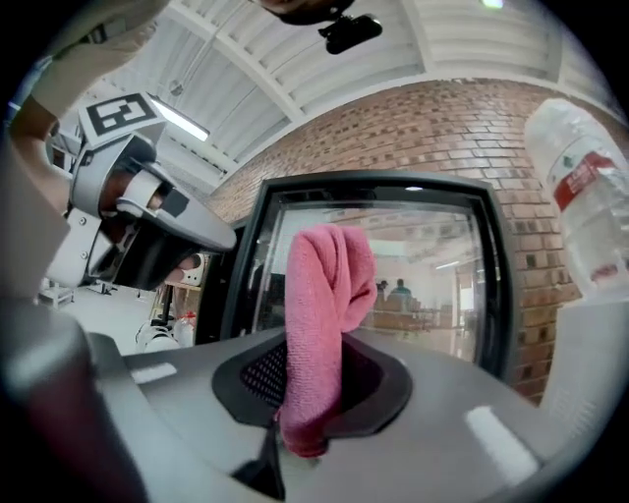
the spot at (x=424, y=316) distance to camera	0.149 m
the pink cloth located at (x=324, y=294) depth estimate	0.084 m
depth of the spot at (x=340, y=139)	0.834 m
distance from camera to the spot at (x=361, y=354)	0.067 m
